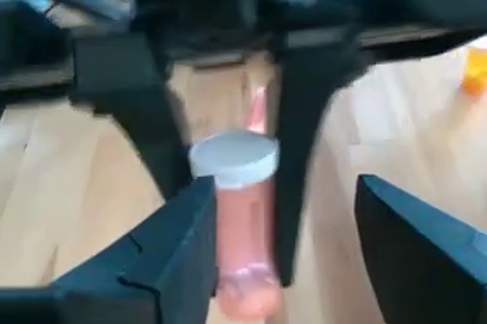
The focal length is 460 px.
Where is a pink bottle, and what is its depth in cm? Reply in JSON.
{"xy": [244, 219], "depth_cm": 13.8}
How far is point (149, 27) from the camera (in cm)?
13.8
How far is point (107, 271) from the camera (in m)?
0.062
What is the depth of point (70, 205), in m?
0.449
